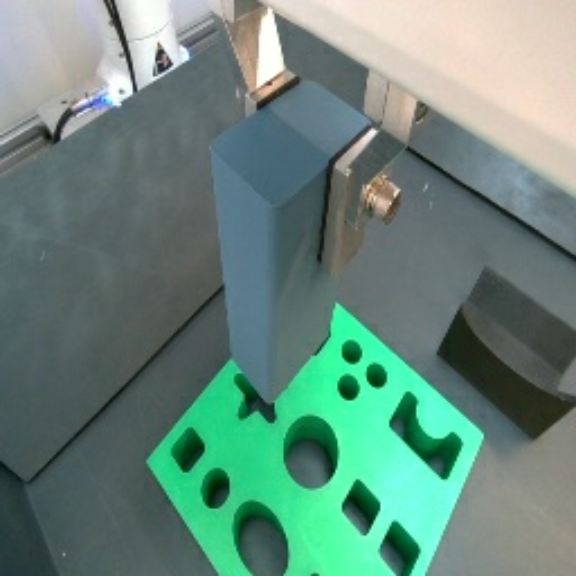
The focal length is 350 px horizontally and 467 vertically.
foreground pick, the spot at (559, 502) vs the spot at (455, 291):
the spot at (559, 502)
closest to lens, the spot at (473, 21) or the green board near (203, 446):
the spot at (473, 21)
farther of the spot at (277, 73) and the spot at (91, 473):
the spot at (91, 473)
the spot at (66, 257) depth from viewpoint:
34.5 centimetres
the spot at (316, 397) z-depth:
35.7 centimetres
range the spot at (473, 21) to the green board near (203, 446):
36.6 centimetres
